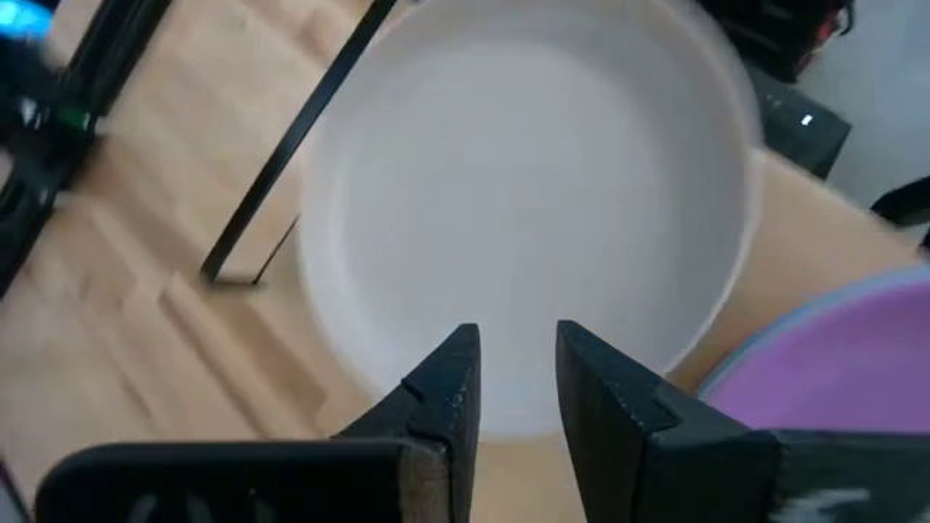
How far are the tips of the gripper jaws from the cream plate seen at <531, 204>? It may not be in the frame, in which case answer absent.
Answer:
About 11.4 cm
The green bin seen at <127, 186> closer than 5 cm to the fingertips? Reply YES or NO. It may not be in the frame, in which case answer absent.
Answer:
absent
